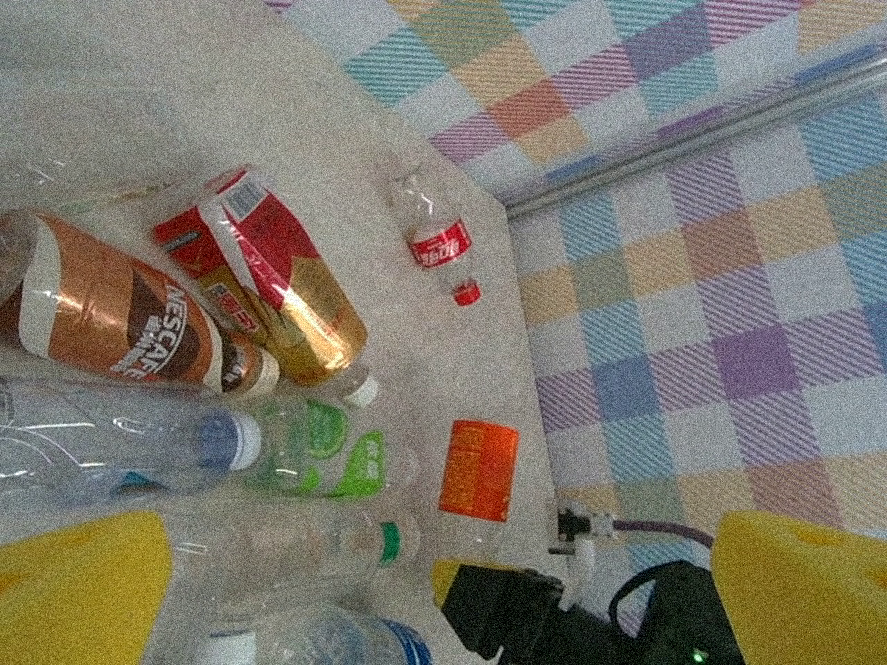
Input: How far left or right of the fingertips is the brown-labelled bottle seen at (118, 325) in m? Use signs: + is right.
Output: -0.140
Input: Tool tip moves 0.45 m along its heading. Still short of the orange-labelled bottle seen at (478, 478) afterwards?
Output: no
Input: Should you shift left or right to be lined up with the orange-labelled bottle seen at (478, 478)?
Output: right
